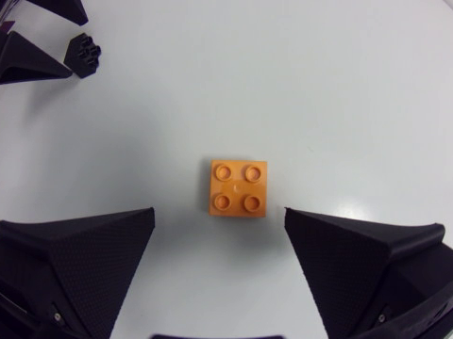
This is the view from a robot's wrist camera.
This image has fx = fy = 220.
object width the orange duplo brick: 1.2 inches
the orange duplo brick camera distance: 4.7 inches
